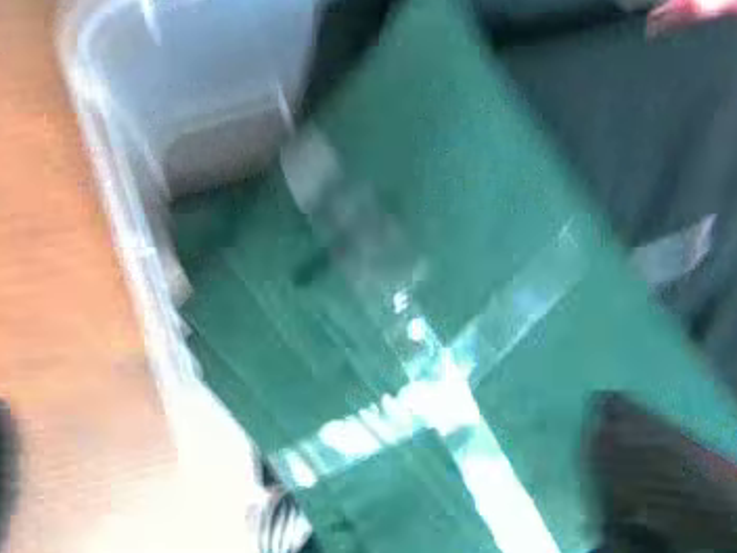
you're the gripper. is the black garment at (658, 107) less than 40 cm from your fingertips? Yes.
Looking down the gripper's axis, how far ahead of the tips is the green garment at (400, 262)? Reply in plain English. Moving straight along its axis, the tool tip reaches the level of the green garment at (400, 262) after 11.2 cm.
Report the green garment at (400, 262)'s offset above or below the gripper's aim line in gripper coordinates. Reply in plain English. For the arm to point straight at the green garment at (400, 262), its up/down shift in the gripper's own frame is 4.3 cm down.
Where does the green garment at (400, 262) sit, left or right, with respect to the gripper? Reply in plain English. For alignment with the green garment at (400, 262), the direction of travel is right.
